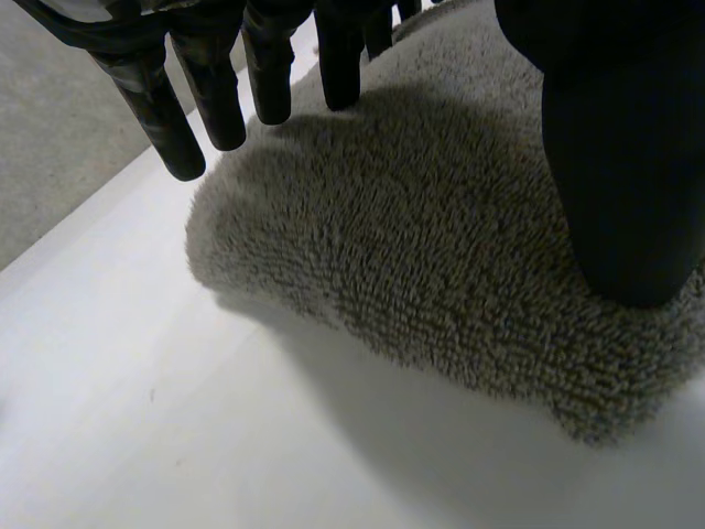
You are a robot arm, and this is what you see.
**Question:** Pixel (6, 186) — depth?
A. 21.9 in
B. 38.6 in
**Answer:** A

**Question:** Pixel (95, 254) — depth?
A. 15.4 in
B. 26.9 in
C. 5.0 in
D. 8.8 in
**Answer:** A

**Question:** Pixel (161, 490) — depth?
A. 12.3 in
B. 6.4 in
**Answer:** B

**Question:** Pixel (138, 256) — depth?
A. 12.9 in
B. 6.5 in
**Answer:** A

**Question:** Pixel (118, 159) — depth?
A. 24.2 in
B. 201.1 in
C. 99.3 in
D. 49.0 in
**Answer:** A

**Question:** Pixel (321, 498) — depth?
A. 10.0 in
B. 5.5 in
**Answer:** B

